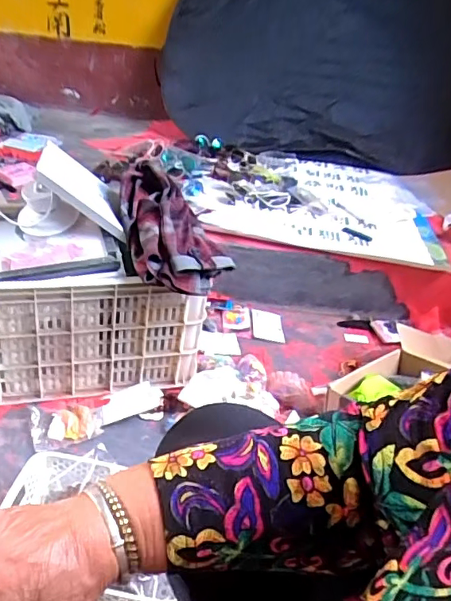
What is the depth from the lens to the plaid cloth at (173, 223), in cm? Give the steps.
Edge pixels: (122, 177), (207, 295)
Physical size parallel to the image plane ≈ 29.8 cm
Apparent size = √((207 − 122)² + (295 − 177)²) = 145 px
Focal length ≈ 490 px
Distance = focal length × physical size / apparent size = 490 × 29.8 / 145 = 100.7 cm
